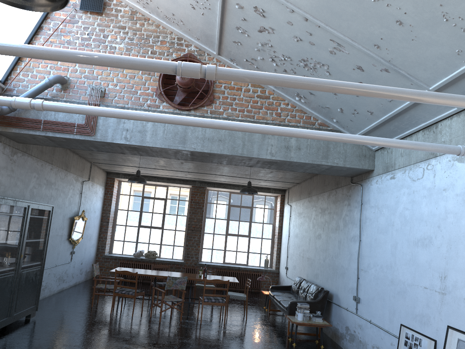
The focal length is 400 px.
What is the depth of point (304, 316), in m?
8.258
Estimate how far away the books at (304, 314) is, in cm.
829.2
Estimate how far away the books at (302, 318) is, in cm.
826.6
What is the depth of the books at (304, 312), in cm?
829.6
